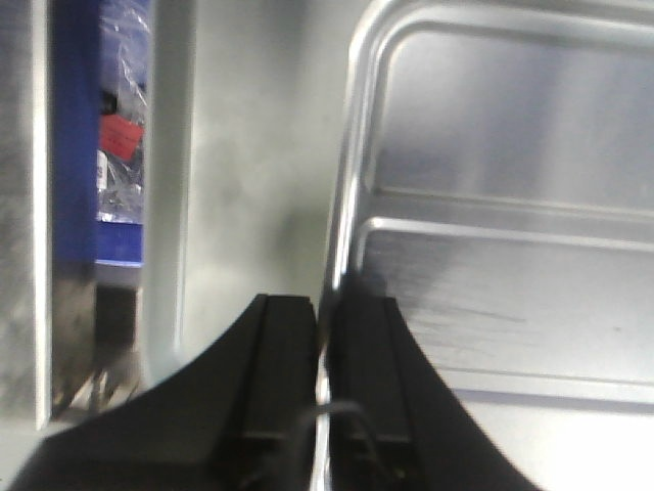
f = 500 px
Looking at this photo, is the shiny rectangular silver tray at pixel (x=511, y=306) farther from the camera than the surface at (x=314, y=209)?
no
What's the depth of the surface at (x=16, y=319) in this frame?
The image puts the surface at (x=16, y=319) at a depth of 18.1 centimeters.
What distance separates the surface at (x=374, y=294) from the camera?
The image puts the surface at (x=374, y=294) at a depth of 13.0 centimeters.
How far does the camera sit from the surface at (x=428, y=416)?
The depth at the surface at (x=428, y=416) is 7.3 centimeters.
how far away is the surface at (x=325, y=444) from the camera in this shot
The distance between the lens and the surface at (x=325, y=444) is 12.7 centimeters.
